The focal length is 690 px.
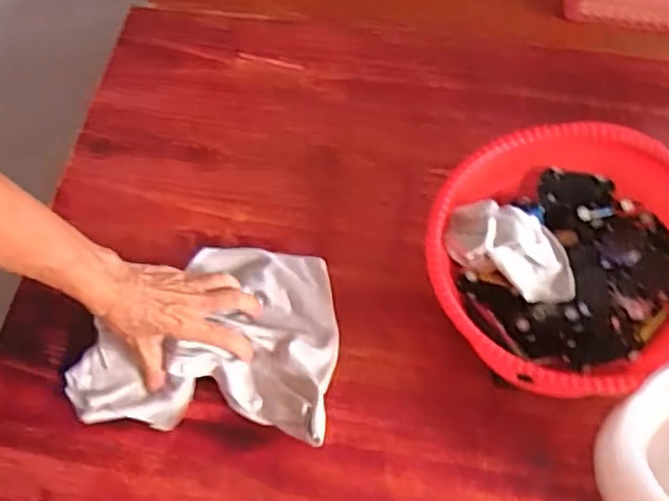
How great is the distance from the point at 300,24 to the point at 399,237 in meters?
0.308

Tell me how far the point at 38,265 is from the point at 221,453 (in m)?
0.227

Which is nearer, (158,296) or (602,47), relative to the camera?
(158,296)

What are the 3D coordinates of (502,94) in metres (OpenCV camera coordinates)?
(0.187, -0.174, 0.765)

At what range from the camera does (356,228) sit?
2.259 ft

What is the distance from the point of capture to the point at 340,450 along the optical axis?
0.591 metres

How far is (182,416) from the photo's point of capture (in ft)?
1.988

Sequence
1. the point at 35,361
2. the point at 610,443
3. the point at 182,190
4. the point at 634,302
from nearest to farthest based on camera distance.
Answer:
the point at 610,443, the point at 634,302, the point at 35,361, the point at 182,190

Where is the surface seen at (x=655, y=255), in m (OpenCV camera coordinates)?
(0.269, 0.004, 0.581)

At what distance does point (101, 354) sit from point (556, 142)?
17.91 inches

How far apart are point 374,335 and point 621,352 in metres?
0.210

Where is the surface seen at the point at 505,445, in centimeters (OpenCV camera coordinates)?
(14.5, 16.5, 58.6)

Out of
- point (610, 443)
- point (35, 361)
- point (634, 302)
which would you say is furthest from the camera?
point (35, 361)

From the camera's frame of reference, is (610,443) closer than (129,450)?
Yes

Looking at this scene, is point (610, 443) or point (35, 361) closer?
point (610, 443)

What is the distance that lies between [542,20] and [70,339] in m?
0.627

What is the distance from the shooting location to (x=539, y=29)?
80.2 centimetres

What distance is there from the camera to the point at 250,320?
2.066ft

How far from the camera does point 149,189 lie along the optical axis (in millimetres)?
718

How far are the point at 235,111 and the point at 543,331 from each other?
407 mm

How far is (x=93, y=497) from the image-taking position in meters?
0.583

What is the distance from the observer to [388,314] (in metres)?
0.645

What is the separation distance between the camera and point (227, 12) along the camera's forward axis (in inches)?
32.91
